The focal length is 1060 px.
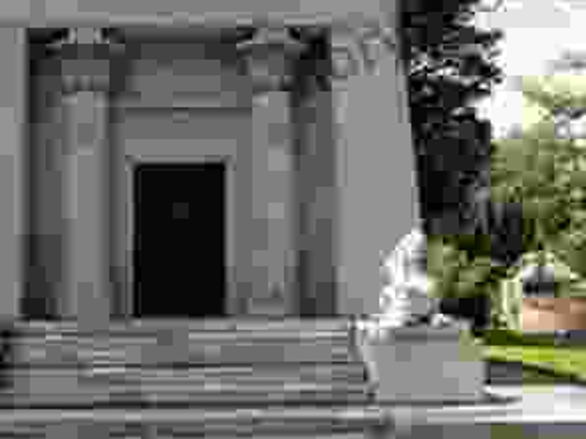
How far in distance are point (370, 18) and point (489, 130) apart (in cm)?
1779

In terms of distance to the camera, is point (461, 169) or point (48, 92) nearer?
point (48, 92)

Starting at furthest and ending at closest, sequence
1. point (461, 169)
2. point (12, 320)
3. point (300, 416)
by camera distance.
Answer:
point (461, 169) > point (12, 320) > point (300, 416)

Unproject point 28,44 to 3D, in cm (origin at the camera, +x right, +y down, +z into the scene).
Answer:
(-405, -268, 1580)

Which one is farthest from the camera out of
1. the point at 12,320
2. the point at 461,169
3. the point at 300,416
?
the point at 461,169

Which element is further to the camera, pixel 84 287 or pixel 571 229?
pixel 84 287

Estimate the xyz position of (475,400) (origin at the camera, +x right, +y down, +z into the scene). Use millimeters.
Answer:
(2035, 2020, 12202)

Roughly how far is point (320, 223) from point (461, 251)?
1504 cm

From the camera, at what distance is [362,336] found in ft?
42.8

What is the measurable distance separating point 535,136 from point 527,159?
15.0 m

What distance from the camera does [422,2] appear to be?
3070 cm

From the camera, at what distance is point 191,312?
55.3 feet

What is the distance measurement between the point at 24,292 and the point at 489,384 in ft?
22.2

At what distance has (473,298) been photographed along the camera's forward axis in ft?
94.5

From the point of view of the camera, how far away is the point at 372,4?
15.8 m

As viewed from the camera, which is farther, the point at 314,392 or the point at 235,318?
the point at 235,318

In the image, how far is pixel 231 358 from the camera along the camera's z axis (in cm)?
1324

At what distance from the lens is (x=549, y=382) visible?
15.2 metres

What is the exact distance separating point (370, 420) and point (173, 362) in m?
3.19

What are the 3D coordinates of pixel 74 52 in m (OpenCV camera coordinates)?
(-3.32, -2.54, 15.74)

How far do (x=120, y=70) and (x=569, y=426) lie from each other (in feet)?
29.4

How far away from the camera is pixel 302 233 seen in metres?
16.5

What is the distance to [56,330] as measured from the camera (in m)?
13.8
